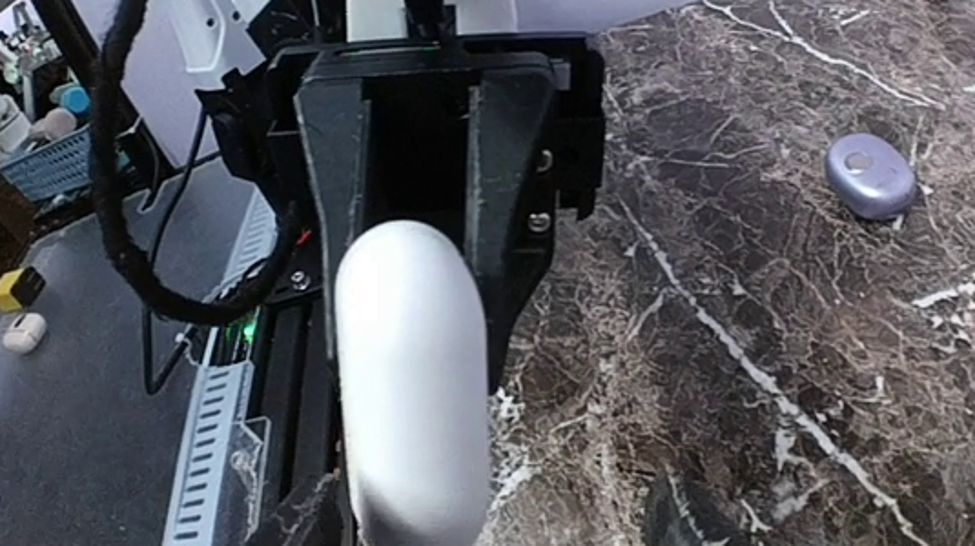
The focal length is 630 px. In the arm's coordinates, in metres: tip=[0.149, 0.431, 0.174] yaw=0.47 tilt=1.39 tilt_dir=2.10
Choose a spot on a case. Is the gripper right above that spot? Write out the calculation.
Case: at (409, 390)
Spot straight below the gripper: (493, 507)
Offset right in the picture ≈ -0.007 m
Offset up in the picture ≈ 0.013 m
Picture right, in the arm's axes = (cos(yaw), sin(yaw)) = (cos(0.47), sin(0.47)) = (0.892, 0.453)
Picture up, in the arm's axes = (-sin(yaw), cos(yaw)) = (-0.453, 0.892)
Move = offset right * picture right + offset up * picture up = -0.007 * (0.892, 0.453) + 0.013 * (-0.453, 0.892) = (-0.012, 0.008) m
Goal = tip + move = (0.149, 0.431) + (-0.012, 0.008) = (0.137, 0.439) m
Length of the move = sqrt((-0.012)^2 + 0.008^2) = 0.014 m
Lined up (within 0.02 m)? 0.014 < 0.02, so yes
